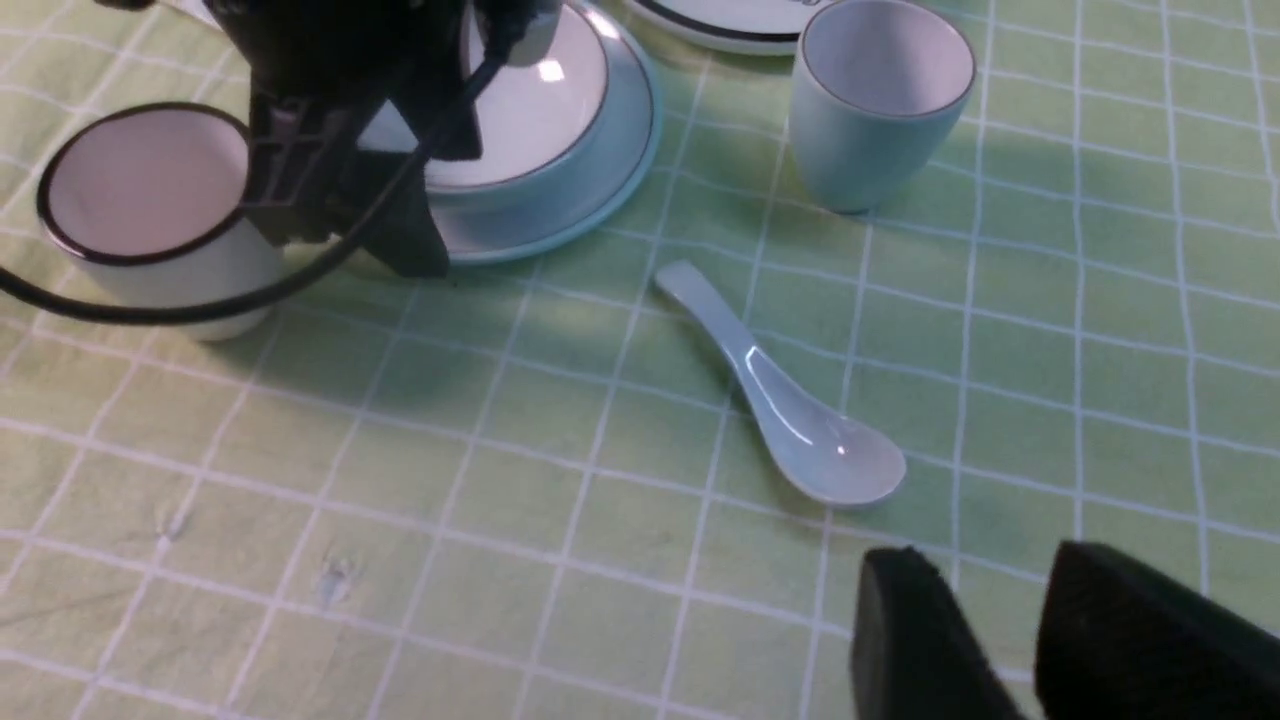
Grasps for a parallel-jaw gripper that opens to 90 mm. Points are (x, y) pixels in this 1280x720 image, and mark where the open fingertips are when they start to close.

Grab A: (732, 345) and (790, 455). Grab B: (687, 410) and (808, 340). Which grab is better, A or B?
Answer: B

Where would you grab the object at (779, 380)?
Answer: [[717, 419], [794, 361]]

